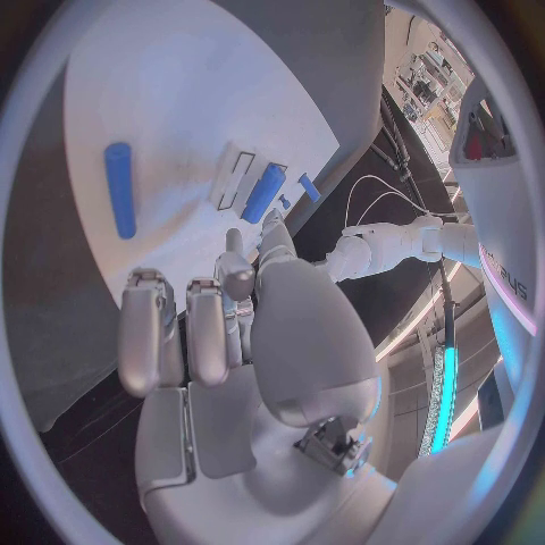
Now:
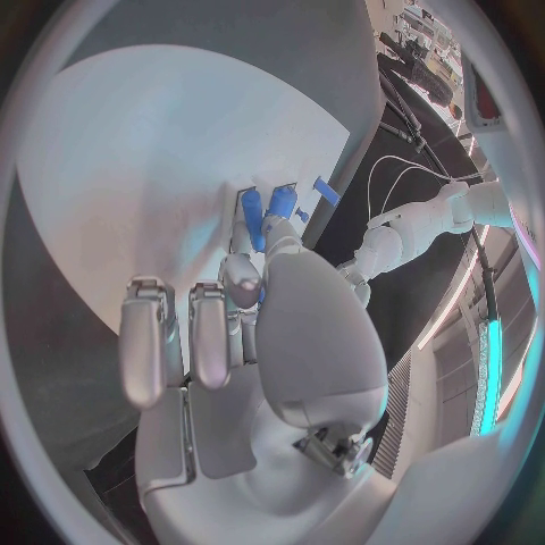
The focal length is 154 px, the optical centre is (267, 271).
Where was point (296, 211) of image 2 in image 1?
[280, 197]
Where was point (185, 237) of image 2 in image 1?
[185, 182]
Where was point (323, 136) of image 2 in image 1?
[316, 137]
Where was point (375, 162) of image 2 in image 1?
[359, 178]
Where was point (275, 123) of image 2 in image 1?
[280, 111]
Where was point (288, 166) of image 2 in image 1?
[282, 152]
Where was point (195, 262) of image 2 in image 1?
[186, 211]
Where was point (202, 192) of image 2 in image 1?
[210, 146]
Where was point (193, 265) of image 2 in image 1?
[184, 212]
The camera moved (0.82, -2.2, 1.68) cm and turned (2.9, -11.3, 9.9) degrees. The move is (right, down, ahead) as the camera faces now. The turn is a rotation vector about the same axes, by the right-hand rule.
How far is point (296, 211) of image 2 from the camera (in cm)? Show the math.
Match in image 1: (280, 197)
Lens distortion: too large to triangulate
Depth by eye ≈ 23.7 cm
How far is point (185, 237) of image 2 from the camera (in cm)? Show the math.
Match in image 1: (185, 182)
Lens distortion: too large to triangulate
Depth by eye ≈ 10.6 cm
